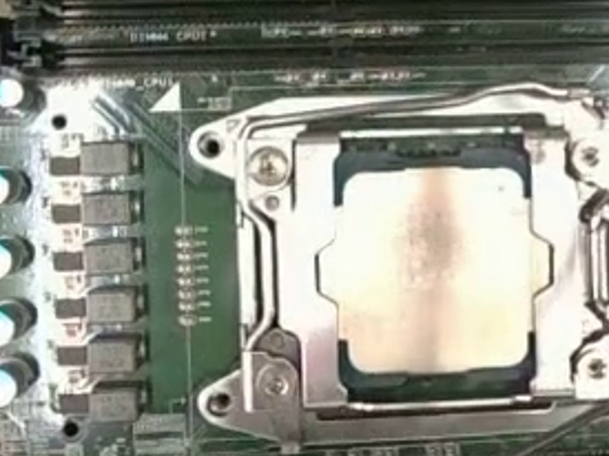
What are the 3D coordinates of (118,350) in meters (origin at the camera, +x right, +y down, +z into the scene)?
(-0.039, 0.026, 0.191)

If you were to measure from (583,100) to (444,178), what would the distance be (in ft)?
0.123

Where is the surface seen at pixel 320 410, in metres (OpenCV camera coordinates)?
(0.004, 0.040, 0.196)

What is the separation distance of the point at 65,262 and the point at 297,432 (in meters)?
0.063

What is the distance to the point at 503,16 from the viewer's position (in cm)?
19.1

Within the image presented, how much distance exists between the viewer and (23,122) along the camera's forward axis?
195 mm

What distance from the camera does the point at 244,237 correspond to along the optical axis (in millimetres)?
192

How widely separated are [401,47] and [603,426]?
0.321ft

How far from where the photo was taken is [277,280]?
19.2 cm

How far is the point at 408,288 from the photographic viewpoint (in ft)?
0.620

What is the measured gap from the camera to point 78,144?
0.193m

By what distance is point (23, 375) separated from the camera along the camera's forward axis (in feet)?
0.643

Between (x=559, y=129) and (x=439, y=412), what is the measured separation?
0.068m

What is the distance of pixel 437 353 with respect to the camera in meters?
0.190

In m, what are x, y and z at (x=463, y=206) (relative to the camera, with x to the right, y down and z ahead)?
(0.035, -0.005, 0.188)

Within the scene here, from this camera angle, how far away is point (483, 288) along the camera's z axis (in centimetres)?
18.9

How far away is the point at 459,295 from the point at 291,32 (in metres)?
0.069

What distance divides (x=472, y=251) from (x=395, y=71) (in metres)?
0.043
